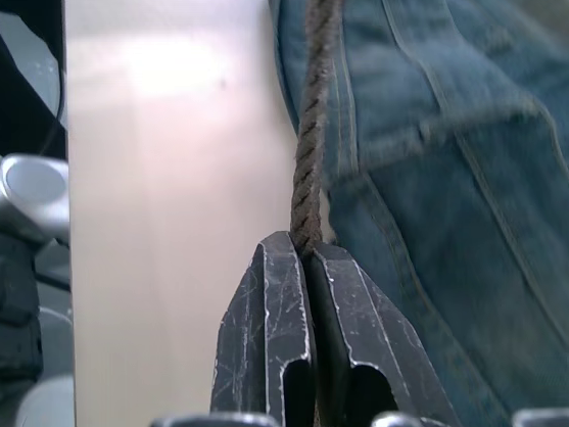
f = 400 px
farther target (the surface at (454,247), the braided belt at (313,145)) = the surface at (454,247)
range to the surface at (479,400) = 16.7 cm
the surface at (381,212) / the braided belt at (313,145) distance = 11.1 cm
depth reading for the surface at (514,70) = 23.6 cm
